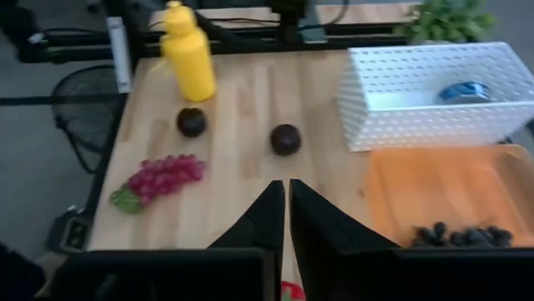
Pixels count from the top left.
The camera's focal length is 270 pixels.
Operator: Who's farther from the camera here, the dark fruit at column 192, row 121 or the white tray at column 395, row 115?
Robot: The dark fruit
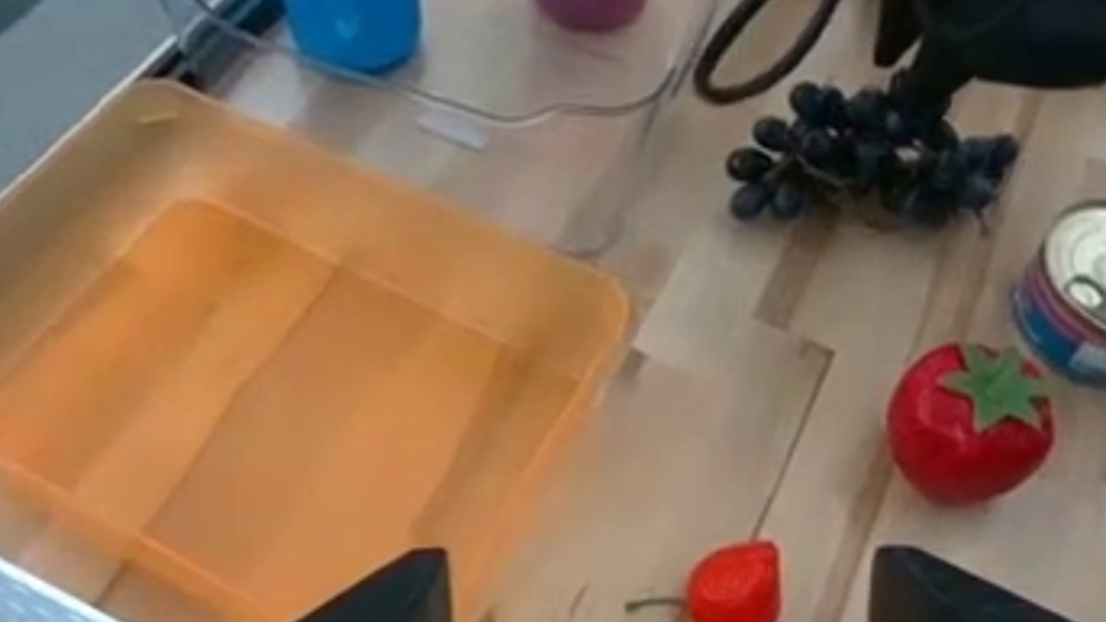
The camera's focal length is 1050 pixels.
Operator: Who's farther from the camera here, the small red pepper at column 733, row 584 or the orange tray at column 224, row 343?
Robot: The orange tray
